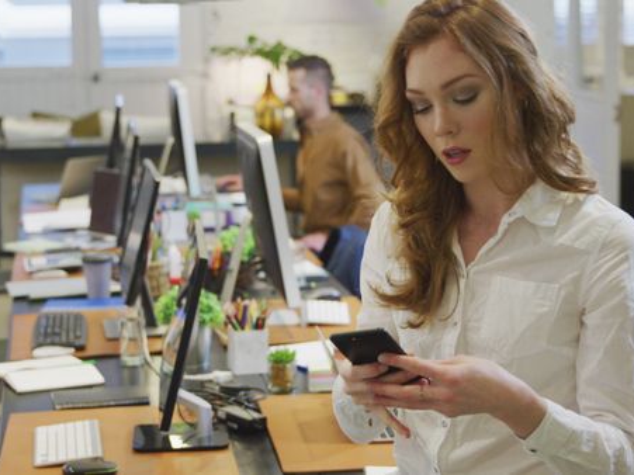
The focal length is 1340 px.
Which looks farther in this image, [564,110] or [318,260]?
[318,260]

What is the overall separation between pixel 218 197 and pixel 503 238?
4660mm

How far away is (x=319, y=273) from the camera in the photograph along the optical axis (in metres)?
4.93

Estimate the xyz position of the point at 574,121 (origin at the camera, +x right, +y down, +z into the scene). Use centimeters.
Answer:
(40, -18, 209)

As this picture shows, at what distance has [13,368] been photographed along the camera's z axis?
3592 mm

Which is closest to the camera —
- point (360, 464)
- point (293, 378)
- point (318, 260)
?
point (360, 464)

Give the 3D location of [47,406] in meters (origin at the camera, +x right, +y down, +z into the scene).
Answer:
(-0.66, 0.42, 3.27)

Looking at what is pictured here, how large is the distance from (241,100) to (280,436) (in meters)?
9.36

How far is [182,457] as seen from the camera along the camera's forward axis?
2.81 metres

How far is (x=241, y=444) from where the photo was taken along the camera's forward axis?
291cm

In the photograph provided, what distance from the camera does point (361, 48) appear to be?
1245 cm

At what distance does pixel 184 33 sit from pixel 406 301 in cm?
1052

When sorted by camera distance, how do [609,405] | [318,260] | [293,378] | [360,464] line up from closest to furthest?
[609,405] < [360,464] < [293,378] < [318,260]

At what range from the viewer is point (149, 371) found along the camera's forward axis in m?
3.58

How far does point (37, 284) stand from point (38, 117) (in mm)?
5544

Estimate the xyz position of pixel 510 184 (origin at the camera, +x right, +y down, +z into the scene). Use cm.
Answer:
(30, -8, 209)

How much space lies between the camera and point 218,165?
8.49m

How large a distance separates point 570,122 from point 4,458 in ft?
4.73

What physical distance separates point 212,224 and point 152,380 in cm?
254

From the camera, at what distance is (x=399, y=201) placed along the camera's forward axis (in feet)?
7.44

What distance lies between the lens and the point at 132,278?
377cm

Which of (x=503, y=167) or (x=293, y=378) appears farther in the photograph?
(x=293, y=378)
